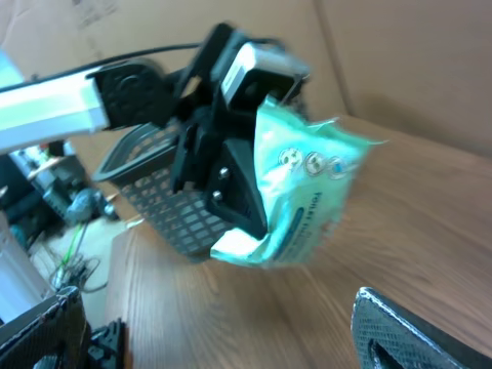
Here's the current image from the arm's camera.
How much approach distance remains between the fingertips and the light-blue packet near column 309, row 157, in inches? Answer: 3.8 inches.
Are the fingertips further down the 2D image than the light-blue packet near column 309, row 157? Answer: Yes.
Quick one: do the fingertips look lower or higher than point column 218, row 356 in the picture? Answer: Higher.
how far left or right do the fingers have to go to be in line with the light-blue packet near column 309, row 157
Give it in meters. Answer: 0.049 meters right.
